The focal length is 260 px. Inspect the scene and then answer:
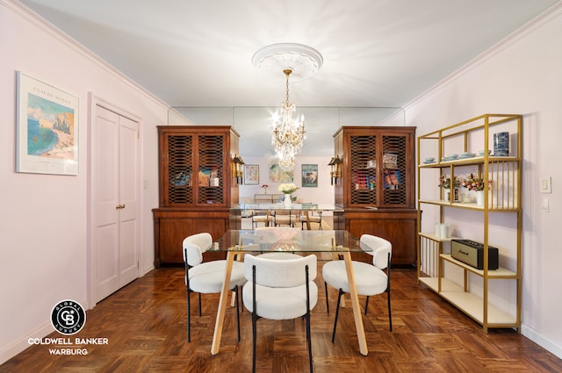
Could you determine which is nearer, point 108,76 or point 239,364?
point 239,364

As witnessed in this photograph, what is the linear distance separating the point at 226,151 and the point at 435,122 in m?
3.00

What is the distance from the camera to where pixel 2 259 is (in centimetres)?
183

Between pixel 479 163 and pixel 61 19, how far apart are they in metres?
4.00

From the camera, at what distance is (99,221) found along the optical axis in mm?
2799

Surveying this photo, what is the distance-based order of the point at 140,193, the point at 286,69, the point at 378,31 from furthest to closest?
the point at 140,193 > the point at 286,69 > the point at 378,31

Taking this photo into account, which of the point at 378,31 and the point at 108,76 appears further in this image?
the point at 108,76

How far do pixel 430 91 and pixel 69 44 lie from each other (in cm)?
417

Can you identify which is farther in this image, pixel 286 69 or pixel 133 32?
pixel 286 69

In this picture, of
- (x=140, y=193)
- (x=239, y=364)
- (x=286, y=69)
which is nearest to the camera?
(x=239, y=364)

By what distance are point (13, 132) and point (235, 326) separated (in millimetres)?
2341

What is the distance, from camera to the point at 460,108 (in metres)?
2.96

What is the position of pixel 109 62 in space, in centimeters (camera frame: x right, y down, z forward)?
(-188, -136, 282)

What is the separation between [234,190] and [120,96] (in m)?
2.03

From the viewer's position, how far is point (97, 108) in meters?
2.77

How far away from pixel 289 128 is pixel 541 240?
2.49 meters

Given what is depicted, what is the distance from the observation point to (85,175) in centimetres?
260

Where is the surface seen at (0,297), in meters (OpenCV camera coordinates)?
(-1.99, 0.79, 1.82)

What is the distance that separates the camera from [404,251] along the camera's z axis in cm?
388

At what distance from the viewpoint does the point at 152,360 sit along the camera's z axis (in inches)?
74.6

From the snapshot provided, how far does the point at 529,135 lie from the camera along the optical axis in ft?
7.06

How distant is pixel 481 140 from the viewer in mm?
2629

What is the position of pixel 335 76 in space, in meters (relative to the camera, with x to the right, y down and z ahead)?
(0.67, -1.33, 3.12)
